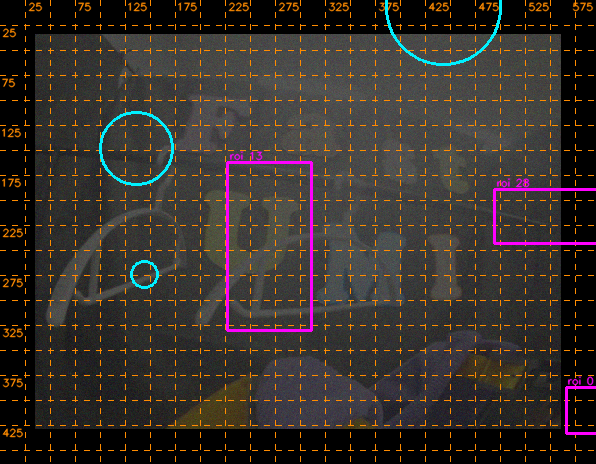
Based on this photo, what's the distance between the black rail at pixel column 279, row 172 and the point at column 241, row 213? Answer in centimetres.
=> about 68.3 cm
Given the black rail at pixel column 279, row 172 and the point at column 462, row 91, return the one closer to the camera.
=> the black rail at pixel column 279, row 172
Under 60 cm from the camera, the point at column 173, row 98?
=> no
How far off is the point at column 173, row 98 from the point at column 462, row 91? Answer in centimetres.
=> about 248.1 cm
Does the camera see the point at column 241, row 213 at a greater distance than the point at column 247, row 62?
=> no
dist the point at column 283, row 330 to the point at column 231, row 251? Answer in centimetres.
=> about 35.6 cm
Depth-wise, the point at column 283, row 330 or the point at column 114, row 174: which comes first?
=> the point at column 283, row 330
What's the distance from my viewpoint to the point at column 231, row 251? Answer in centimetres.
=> about 98.9 cm
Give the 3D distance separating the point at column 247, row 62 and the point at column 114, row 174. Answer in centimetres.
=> about 218.3 cm
